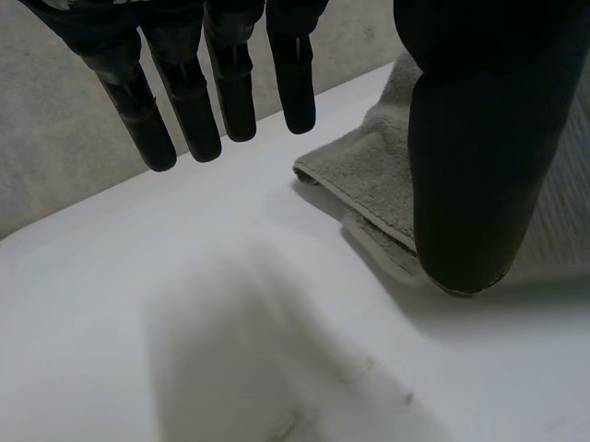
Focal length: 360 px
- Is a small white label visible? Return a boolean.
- false
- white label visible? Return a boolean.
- false
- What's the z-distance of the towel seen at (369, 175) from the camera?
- about 27.5 cm
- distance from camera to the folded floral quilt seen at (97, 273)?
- not in this picture
